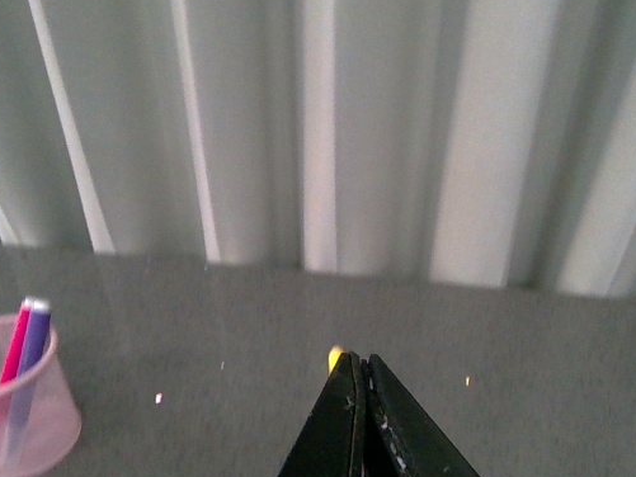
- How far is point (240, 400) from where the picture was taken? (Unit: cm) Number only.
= 45.8
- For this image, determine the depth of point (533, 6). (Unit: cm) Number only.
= 46.6
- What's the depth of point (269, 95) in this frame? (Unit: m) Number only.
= 0.588
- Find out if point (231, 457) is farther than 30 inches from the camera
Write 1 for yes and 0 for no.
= 0
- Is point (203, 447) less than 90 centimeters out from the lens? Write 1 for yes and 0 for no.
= 1
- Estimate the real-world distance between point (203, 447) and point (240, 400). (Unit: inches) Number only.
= 2.3
